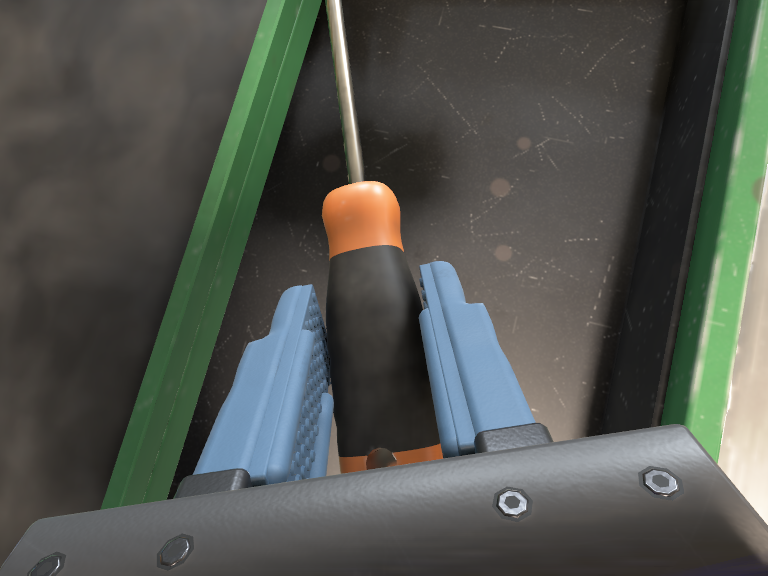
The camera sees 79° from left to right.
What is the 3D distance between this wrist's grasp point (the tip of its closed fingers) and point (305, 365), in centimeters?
4.6

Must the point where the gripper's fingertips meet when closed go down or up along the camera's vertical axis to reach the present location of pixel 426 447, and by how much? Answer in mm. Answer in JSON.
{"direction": "down", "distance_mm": 37}

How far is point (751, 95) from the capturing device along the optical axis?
21.8 cm

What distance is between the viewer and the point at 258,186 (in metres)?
0.22

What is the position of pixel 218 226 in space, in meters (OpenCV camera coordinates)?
(-0.070, -0.026, 0.197)

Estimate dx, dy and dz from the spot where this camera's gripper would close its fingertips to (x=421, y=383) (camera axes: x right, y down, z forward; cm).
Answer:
(1.4, 2.0, -1.8)

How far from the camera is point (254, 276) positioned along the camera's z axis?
1.015 feet

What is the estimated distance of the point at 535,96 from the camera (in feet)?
1.02

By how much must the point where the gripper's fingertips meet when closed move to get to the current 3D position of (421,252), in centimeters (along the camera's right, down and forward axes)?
(2.8, -3.1, 14.8)

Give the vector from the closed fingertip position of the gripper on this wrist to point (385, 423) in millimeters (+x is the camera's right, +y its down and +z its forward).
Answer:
(4, 31, -22)

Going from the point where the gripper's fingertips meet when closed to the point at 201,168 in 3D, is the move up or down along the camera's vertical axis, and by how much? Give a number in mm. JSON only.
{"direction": "up", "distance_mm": 60}

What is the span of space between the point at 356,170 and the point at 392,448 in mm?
92

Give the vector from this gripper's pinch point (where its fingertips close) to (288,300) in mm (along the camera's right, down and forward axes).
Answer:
(-25, -4, -15)

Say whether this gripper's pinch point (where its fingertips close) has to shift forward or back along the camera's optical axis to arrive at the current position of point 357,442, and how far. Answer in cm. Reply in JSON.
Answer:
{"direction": "back", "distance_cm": 2.1}

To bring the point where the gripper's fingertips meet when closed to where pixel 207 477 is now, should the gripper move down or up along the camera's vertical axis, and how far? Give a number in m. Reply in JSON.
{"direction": "down", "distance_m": 0.025}

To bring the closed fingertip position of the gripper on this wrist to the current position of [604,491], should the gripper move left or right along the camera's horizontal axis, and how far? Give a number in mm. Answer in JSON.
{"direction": "right", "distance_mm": 30}

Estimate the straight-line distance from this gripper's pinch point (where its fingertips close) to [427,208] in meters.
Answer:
0.17

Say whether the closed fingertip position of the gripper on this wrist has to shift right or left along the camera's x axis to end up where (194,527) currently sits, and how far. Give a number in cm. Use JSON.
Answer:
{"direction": "left", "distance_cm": 2.2}

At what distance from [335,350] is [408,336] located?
0.075 ft
